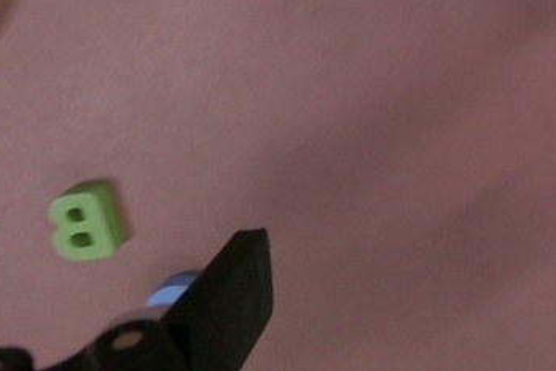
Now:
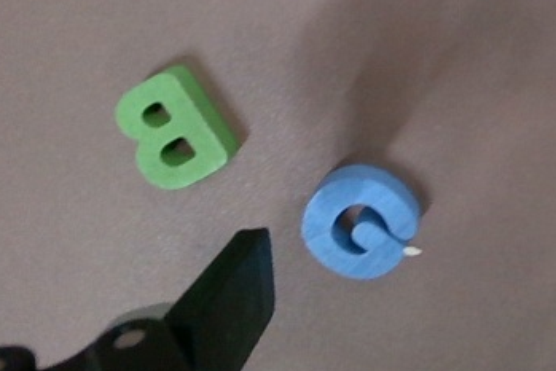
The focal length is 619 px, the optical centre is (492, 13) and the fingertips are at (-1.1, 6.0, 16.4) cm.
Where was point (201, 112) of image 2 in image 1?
[104, 216]
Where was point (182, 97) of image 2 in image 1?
[94, 206]
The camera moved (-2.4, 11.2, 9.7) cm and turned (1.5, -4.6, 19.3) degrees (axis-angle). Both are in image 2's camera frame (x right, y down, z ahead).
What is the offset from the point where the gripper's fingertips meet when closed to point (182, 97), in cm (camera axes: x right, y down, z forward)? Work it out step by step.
Same point in image 1: (94, 206)
Lens distortion: small
With the camera's turn undone = (94, 206) rotated by (-1.5, 4.6, -19.3) degrees = (241, 324)
Disparity in y = 324 - 97 = 227 px
Pixels from centre = 324 - 13 = 311 px
Depth = (focal length × move down - pixels from centre × move ahead) / disparity = (619 × 11.2 - 311 × 9.7) / 227 = (6932.8 - 3016.7) / 227 = 3916.1 / 227 = 17.3 cm
Right of the camera = (x - centre x) × depth / focal length = (182 - 492) × 17.3 / 619 = -8.7 cm
Down from the camera = (y - centre y) × depth / focal length = (97 - 13) × 17.3 / 619 = 2.3 cm
Offset = (right, down, depth) - fingertips = (-8.7, 2.3, 17.3) - (-1.1, 6.0, 16.4) = (-7.6, -3.7, 0.9) cm
If I closed now, would that point be between the fingertips? no
